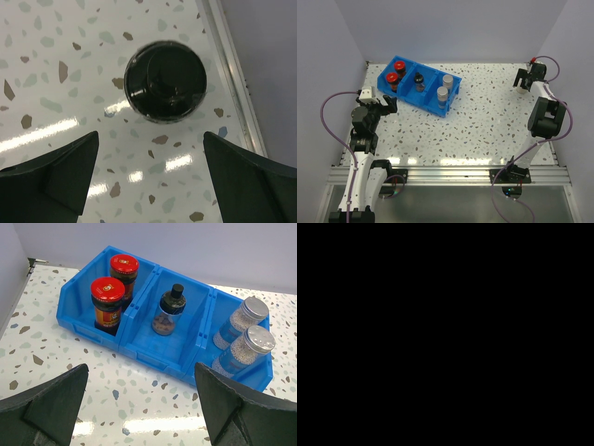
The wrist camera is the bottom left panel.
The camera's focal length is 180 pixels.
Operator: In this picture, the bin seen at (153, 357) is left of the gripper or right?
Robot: From what I can see, right.
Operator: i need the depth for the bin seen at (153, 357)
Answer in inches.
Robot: Around 15.1 in.
